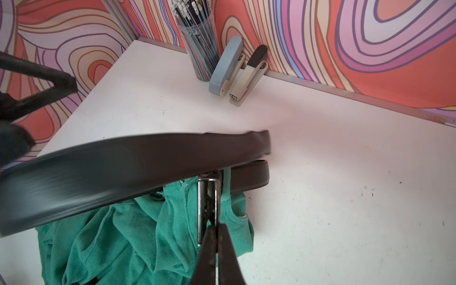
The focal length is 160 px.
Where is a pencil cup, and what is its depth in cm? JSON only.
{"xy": [198, 35], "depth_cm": 36.0}
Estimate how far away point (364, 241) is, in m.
0.275
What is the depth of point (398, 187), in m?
0.295
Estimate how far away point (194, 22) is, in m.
0.337
